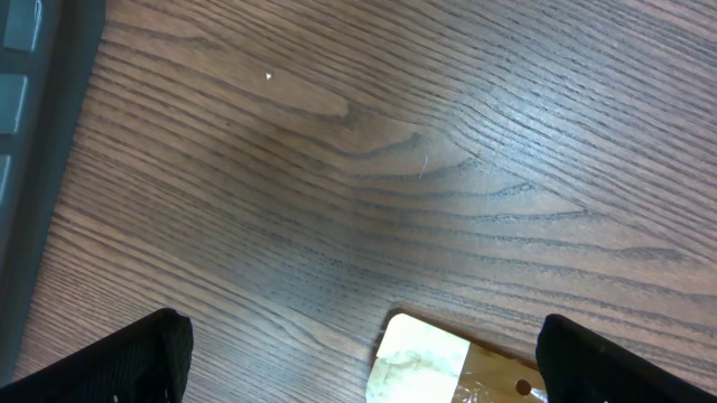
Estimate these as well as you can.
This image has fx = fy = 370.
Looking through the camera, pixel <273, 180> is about 19.8 centimeters away.
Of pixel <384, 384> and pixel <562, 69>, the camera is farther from pixel <384, 384>.
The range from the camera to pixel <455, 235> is 19.4 centimeters.
